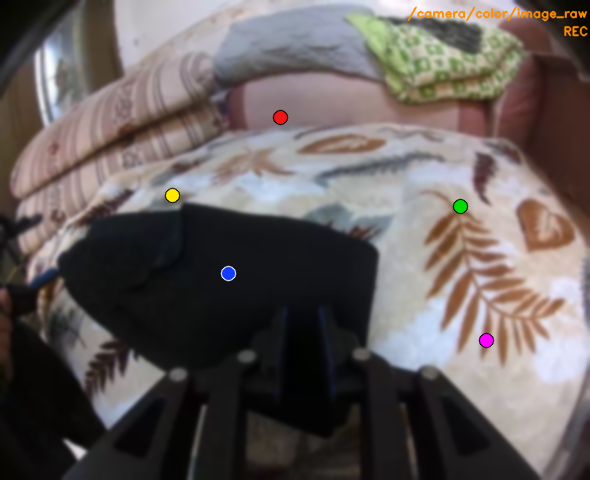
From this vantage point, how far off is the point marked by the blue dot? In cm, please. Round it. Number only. 14
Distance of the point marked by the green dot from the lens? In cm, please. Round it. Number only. 17
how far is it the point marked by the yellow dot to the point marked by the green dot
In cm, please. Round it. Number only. 36
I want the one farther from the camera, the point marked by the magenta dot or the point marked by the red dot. point marked by the red dot
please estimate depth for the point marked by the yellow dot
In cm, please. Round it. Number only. 29
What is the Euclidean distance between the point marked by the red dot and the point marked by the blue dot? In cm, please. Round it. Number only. 60
